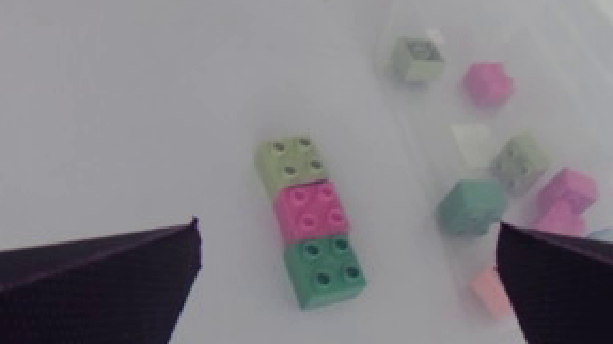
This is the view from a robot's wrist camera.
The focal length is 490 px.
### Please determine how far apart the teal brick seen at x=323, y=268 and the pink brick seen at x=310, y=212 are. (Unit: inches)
around 1.3in

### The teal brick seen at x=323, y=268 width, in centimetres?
around 3.5cm

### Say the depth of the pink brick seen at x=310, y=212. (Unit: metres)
around 0.252m

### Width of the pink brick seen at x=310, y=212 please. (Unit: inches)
around 1.4in

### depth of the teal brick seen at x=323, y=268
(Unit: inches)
around 9.1in

